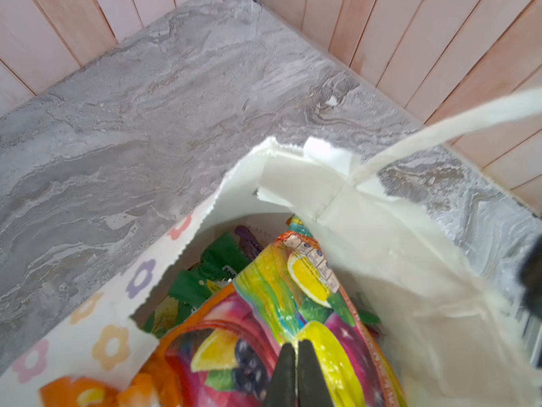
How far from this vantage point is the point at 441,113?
1.558 feet

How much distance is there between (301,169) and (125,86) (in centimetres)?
41.0

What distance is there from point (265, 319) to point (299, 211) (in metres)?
0.063

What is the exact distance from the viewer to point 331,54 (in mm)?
557

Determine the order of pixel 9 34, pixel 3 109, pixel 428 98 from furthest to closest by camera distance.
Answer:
pixel 428 98, pixel 3 109, pixel 9 34

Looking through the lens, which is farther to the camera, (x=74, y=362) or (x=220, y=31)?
(x=220, y=31)

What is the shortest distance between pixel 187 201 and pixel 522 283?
0.363 metres

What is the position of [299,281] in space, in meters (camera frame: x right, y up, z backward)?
(0.015, -0.037, -0.137)

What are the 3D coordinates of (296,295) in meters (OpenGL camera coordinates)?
(0.013, -0.043, -0.133)

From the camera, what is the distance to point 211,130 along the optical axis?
1.367 ft

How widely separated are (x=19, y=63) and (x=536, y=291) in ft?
1.763

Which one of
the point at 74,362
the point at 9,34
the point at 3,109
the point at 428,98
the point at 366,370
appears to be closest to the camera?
the point at 74,362

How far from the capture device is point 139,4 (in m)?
0.447

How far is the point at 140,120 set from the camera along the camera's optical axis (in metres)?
0.414

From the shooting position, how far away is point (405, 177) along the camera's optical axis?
0.413m

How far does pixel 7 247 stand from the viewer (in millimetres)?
347

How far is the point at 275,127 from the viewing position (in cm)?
42.6

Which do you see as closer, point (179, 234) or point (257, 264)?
point (179, 234)

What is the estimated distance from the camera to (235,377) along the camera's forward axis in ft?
0.341

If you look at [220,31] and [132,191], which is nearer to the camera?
[132,191]

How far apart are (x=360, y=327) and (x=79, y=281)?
0.332 m

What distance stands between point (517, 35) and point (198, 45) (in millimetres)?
476

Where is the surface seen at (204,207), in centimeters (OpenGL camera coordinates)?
(-2.6, -0.2, -11.0)
